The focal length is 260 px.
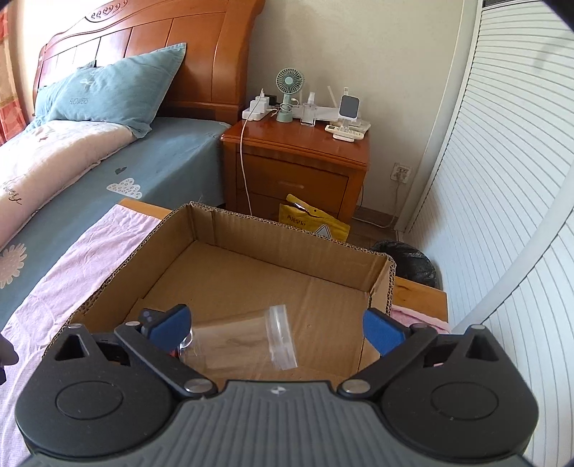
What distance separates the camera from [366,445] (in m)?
0.037

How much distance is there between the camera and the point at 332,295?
0.996 feet

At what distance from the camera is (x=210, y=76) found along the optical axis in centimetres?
85.7

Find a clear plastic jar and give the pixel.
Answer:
(244, 341)

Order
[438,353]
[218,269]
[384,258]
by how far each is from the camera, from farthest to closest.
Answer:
[218,269] → [384,258] → [438,353]

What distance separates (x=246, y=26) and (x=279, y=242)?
0.914m

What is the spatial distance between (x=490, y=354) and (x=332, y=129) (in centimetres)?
90.9

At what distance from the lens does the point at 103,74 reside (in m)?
0.758

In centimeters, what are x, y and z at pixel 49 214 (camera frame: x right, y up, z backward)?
(-59.4, 8.2, -50.1)

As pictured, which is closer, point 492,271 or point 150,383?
point 150,383

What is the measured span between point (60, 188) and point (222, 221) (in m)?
0.629

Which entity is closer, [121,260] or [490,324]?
[121,260]

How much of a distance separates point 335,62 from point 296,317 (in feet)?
3.388

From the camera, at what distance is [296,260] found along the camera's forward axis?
313mm

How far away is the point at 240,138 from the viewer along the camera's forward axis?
2.613 ft

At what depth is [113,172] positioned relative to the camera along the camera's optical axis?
0.650m

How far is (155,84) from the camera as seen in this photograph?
790mm

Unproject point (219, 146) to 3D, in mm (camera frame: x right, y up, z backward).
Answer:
(-201, 347, -864)
